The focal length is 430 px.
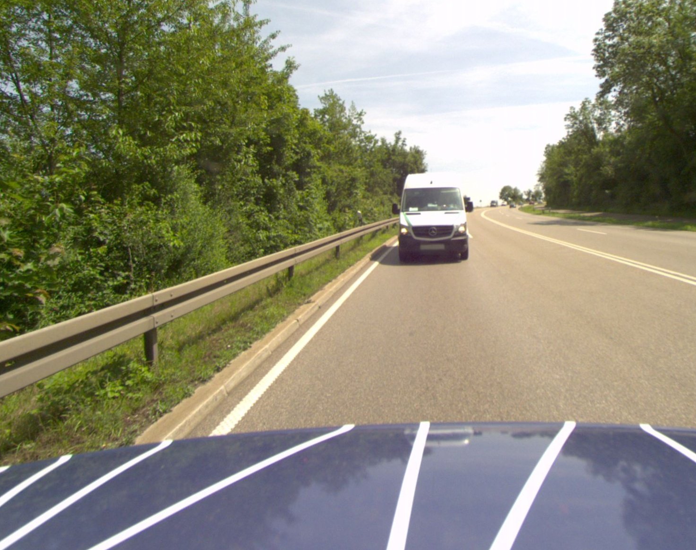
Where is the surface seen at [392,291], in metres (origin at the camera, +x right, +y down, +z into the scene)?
(0.95, 0.30, 8.50)

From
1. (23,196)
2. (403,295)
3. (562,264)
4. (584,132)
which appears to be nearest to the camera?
(23,196)

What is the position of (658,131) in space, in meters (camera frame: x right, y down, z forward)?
(26.66, -12.02, 31.46)

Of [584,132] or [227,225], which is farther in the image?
[584,132]

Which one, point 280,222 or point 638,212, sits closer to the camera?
point 280,222

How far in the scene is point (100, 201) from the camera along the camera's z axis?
839cm

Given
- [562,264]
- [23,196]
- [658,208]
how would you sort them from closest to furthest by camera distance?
[23,196] → [562,264] → [658,208]

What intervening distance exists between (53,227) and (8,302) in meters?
0.86

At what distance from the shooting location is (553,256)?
480 inches

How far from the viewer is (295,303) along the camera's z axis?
742 centimetres

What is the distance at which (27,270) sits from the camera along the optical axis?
17.7 feet

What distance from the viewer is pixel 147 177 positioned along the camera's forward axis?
27.3 ft

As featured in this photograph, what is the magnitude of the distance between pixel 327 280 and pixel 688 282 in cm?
738

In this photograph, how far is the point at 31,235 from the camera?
5604 mm

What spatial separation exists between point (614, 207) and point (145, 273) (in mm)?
51504

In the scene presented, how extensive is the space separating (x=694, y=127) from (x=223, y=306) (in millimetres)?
38317

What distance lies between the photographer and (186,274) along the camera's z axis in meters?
9.02

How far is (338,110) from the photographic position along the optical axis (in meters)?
30.0

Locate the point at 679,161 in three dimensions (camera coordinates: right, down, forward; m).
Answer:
(28.25, -9.40, 31.18)

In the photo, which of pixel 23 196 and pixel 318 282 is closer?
pixel 23 196

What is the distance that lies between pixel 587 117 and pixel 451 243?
52464mm

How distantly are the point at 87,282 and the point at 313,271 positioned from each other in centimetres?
513

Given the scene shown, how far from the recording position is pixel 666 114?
28509 mm
